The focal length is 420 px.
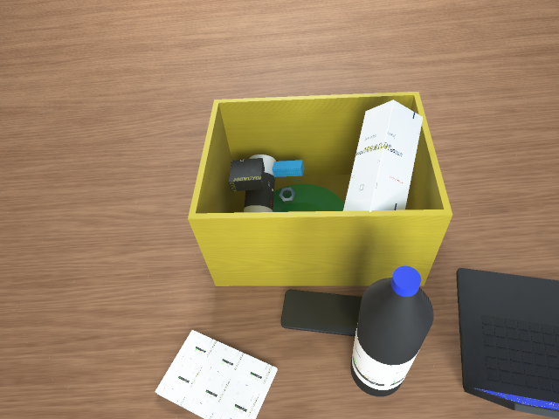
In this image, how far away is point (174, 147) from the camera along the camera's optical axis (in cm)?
108.3

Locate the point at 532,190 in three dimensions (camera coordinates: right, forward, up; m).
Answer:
(0.551, 0.904, 0.041)

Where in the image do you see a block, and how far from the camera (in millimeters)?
(288, 168), 852 millimeters

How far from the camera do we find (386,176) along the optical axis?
647 mm

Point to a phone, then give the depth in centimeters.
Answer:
(320,312), 75.7 centimeters

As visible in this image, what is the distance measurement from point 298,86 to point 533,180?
0.651m

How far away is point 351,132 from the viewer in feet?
2.858

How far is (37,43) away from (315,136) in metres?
1.205

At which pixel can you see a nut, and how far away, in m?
(289, 199), 0.903 m

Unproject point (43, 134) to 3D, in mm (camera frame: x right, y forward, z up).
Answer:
(-659, 1157, 208)

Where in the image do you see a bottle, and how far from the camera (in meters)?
(389, 332), 0.485 meters

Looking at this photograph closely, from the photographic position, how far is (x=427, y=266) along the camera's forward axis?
729 mm

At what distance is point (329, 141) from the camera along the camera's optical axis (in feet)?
2.935

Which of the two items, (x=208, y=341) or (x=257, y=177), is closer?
(x=208, y=341)

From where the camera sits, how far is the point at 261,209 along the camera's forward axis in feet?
2.722

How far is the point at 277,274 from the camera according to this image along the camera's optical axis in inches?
30.40

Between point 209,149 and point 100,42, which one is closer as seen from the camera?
point 209,149

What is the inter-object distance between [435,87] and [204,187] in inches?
30.49

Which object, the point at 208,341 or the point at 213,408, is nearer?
the point at 213,408

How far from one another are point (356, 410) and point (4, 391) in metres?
0.603

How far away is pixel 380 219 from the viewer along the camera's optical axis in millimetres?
628
